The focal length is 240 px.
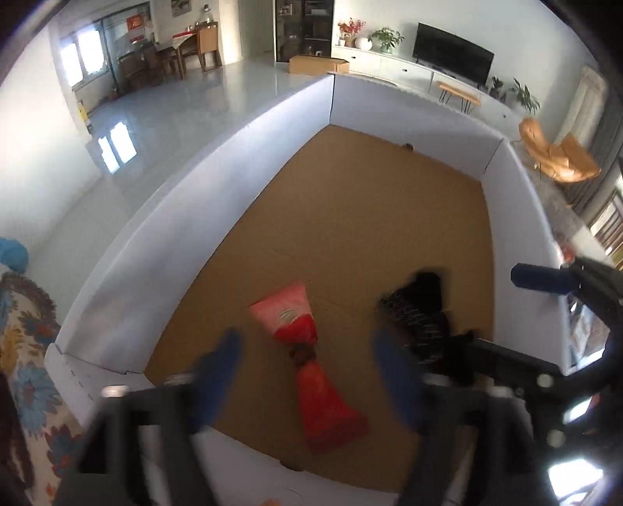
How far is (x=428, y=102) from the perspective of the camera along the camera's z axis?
248 millimetres

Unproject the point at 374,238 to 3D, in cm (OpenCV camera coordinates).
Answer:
(7.5, -3.5, 25.6)

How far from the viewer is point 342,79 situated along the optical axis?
275 mm

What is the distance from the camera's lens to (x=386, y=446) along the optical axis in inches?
5.92

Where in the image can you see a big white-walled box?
(249, 129)

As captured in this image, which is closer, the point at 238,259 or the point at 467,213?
the point at 238,259

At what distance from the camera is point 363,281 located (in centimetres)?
22.9

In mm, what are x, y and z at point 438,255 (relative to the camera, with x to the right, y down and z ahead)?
(152, -17, 245)

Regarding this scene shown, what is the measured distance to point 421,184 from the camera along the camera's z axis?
0.31 m

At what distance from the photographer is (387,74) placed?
1.90m

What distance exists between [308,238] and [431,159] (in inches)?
11.05

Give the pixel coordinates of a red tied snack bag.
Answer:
[310, 365]

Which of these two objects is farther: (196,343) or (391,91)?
(391,91)

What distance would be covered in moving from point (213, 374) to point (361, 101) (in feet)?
1.26

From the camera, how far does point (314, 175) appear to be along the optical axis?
0.31m

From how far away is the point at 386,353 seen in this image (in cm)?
9.9

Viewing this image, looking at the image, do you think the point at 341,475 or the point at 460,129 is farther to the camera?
the point at 460,129

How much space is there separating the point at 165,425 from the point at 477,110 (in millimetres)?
3013

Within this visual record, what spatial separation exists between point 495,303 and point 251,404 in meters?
0.28
